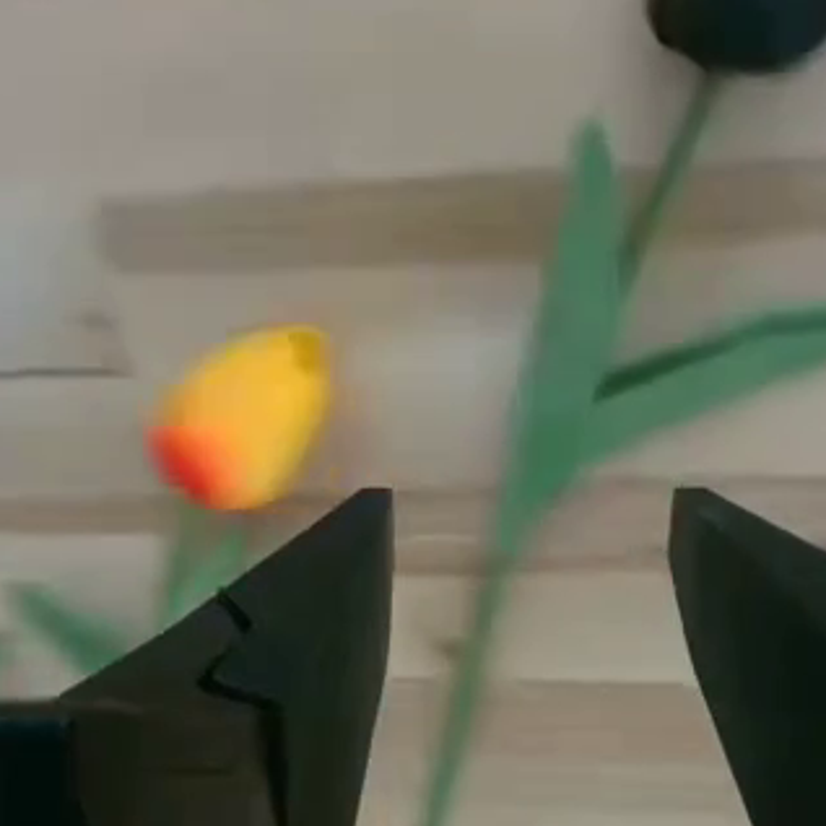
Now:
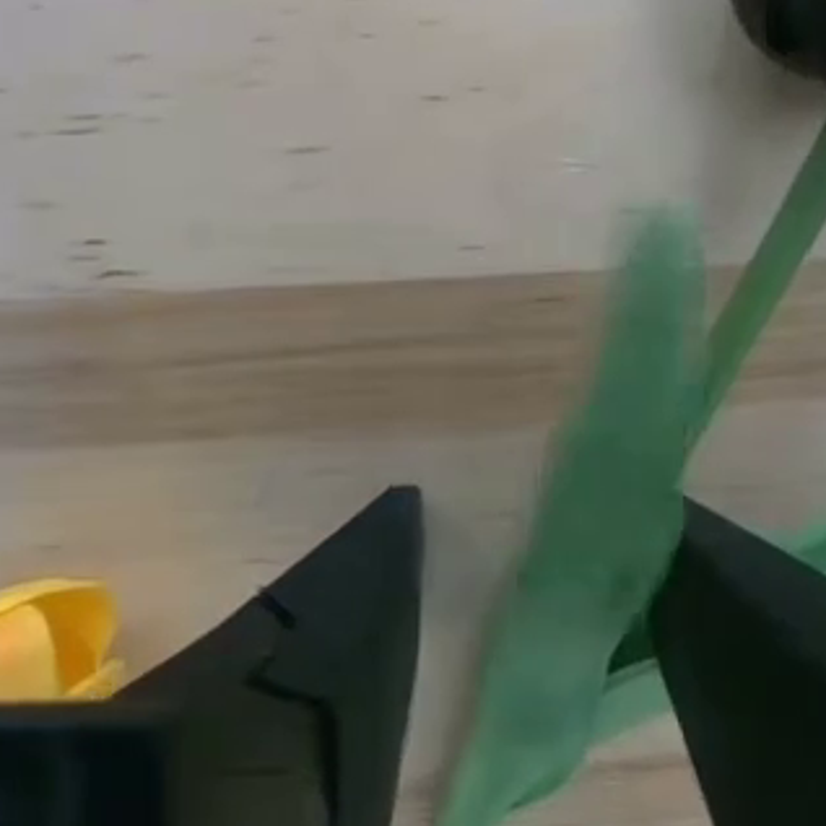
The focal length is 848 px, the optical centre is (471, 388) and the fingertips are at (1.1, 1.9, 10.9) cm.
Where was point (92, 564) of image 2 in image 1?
[317, 321]
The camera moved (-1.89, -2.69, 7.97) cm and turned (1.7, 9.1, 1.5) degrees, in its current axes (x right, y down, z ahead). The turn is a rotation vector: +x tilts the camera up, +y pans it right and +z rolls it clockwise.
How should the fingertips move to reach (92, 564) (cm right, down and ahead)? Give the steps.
In image 1: (317, 321)
Lens distortion: small
With the camera's turn undone = (317, 321) rotated by (-1.7, -9.1, -1.5) degrees = (171, 350)
Disparity in y = 350 - 564 = -214 px
Pixels from centre = 350 - 388 = -38 px
Depth = (focal length × move down - pixels from centre × move ahead) / disparity = (848 × (-2.69) - (-38) × 7.97) / (-214) = (-2281.12 - (-302.86)) / (-214) = -1978.26 / (-214) = 9.2 cm
Right of the camera = (x - centre x) × depth / focal length = (92 - 471) × 9.2 / 848 = -4.1 cm
Down from the camera = (y - centre y) × depth / focal length = (564 - 388) × 9.2 / 848 = 1.9 cm
Offset = (right, down, depth) - fingertips = (-4.1, 1.9, 9.2) - (1.1, 1.9, 10.9) = (-5.2, 0.0, -1.7) cm
Between the fingers? no
